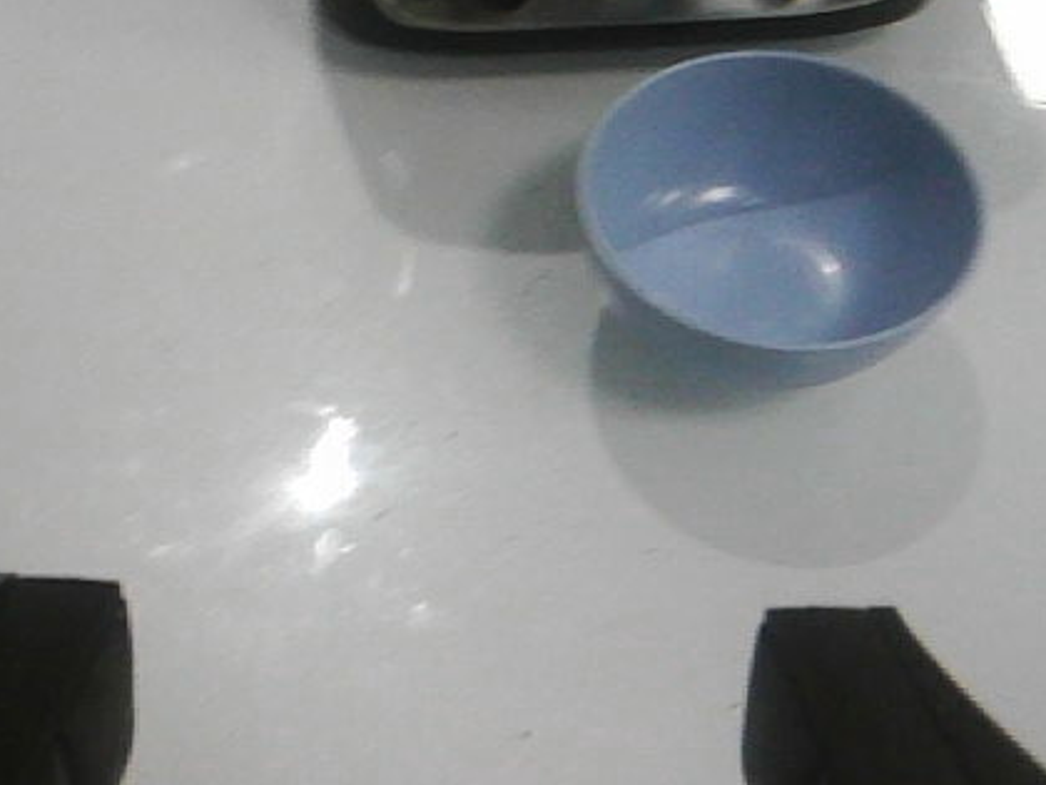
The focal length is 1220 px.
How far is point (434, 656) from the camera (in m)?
0.377
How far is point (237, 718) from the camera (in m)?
0.366
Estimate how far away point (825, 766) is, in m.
0.089
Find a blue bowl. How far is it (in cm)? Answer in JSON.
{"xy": [783, 213], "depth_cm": 47.0}
